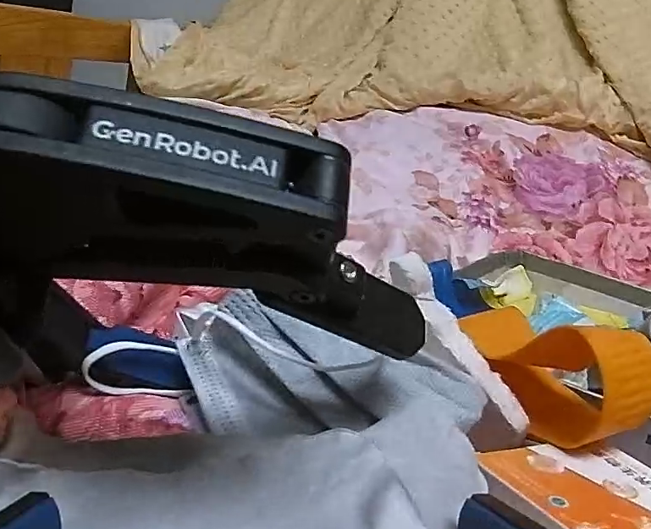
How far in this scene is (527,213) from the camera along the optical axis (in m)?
0.666

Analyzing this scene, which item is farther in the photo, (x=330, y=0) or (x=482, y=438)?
(x=330, y=0)

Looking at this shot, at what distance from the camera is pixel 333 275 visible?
14.5cm

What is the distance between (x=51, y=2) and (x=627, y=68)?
1444 mm

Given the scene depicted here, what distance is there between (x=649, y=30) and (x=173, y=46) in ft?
2.389

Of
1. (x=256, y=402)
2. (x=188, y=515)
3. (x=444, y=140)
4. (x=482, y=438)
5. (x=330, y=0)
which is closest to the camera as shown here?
(x=188, y=515)

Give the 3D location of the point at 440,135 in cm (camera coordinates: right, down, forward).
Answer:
(14.3, -16.0, 75.8)

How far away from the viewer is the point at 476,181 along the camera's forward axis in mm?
696

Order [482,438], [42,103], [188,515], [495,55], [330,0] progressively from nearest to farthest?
[42,103], [188,515], [482,438], [495,55], [330,0]

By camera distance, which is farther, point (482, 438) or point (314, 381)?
point (482, 438)

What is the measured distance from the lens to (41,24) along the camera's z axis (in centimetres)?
60.6

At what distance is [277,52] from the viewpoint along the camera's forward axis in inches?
38.34

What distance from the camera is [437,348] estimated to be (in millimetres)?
245

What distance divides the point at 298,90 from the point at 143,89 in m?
0.214

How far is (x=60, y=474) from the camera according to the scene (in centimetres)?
14.3

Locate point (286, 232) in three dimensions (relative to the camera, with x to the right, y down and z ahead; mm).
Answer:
(-8, -6, 123)

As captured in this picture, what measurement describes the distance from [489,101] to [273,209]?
0.752 metres

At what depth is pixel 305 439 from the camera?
16.6 centimetres

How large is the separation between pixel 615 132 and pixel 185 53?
576 millimetres

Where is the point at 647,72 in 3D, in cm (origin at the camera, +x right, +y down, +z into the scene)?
(47.2, -29.1, 80.4)

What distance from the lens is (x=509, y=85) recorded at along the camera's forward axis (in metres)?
0.789

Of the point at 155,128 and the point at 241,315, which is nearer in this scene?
the point at 155,128

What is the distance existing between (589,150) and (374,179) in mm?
300
